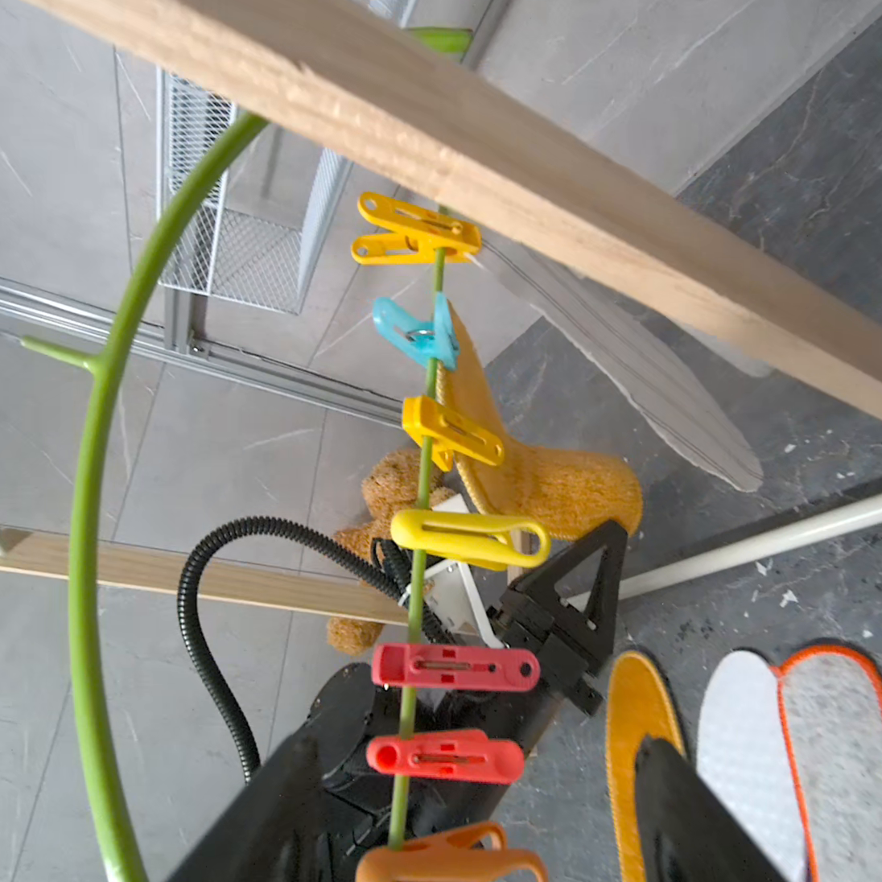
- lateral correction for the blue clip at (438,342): left
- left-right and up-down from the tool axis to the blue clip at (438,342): left by 0.022m and up by 0.021m
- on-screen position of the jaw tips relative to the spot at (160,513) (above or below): below
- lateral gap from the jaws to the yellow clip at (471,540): left by 0.006m
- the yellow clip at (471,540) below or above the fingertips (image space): above
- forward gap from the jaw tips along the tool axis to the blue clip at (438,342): 0.173m
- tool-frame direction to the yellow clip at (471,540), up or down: down
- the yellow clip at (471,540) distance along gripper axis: 0.112m
